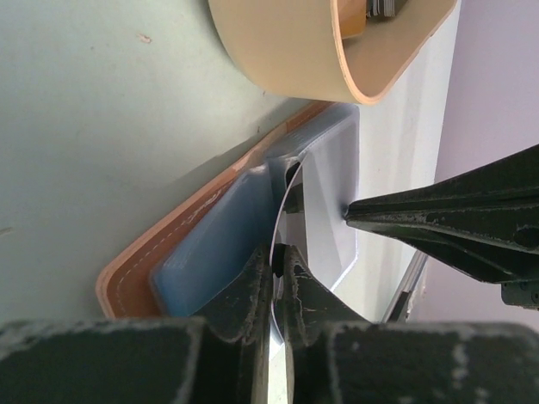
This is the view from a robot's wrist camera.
What's the straight-line gap from fingertip to the beige tray at pixel (288, 49)? Round it. Tell me briefly.
Answer:
3 in in a straight line.
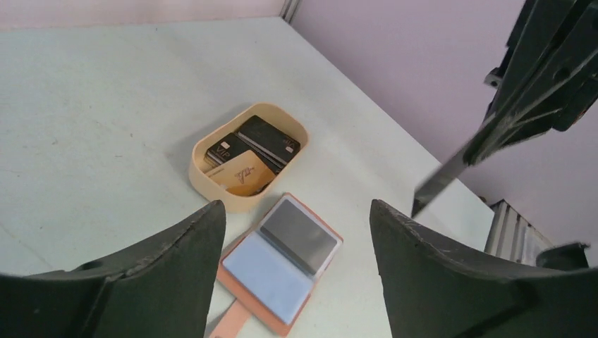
What's the straight-line gap from fingertip to the grey credit card at pixel (289, 229)? Round it. Tell me briefly.
Answer:
9 in in a straight line.
